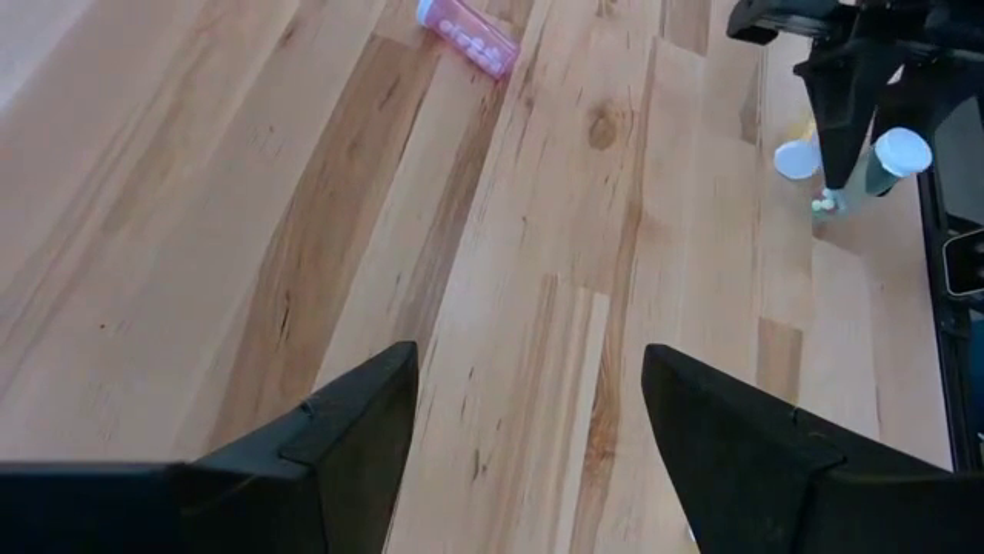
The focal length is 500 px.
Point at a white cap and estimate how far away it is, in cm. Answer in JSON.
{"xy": [903, 153], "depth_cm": 26.7}
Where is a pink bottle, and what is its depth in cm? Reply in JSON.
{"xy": [500, 51], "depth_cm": 30.1}
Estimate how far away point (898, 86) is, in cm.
27.3
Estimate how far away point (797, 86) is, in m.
0.38
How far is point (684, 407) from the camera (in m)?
0.09
